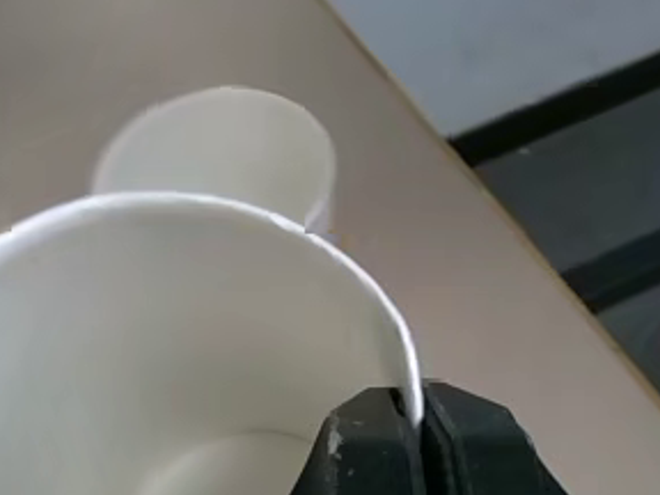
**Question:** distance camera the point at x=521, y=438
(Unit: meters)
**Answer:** 0.077 meters

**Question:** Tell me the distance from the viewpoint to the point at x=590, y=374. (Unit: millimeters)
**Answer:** 310 millimeters

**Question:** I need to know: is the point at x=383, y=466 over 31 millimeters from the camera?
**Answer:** yes

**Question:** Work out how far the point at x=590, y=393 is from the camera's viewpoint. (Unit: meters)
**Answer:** 0.306 meters

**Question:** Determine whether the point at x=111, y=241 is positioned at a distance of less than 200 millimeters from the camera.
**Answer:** yes

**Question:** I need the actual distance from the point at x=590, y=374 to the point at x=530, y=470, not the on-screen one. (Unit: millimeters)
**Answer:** 250 millimeters

